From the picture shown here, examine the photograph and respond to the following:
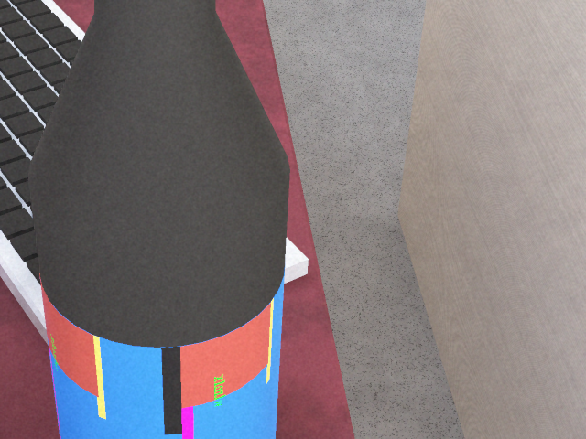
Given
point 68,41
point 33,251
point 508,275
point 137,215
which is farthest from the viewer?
point 508,275

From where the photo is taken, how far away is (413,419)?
146.8cm

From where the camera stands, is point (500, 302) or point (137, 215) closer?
point (137, 215)

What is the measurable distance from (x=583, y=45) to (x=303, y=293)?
528mm

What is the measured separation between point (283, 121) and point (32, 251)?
0.614 feet

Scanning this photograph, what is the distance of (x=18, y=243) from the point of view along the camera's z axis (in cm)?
56.8

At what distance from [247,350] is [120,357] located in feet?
0.13

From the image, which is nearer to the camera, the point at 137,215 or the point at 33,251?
the point at 137,215

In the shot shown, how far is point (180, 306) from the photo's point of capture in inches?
12.89

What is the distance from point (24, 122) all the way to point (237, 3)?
0.21 meters

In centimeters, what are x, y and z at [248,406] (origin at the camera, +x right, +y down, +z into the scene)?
(-1.4, 5.9, 37.1)

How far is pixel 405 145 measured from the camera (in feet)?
6.30

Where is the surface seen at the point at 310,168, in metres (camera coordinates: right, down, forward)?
(0.028, -0.081, 1.860)

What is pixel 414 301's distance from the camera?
5.363 ft

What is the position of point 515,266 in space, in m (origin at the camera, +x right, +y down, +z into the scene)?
(0.232, 0.049, 1.218)

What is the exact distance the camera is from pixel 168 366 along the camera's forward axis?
0.34m

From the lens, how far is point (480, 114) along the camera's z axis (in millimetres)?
1322

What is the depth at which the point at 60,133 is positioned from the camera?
31.8 cm

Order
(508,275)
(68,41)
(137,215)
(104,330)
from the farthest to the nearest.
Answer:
(508,275) > (68,41) > (104,330) > (137,215)

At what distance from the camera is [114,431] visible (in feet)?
1.19

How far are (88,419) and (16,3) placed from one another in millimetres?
444

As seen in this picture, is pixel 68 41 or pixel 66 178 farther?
pixel 68 41

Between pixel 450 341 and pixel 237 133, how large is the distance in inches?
47.74
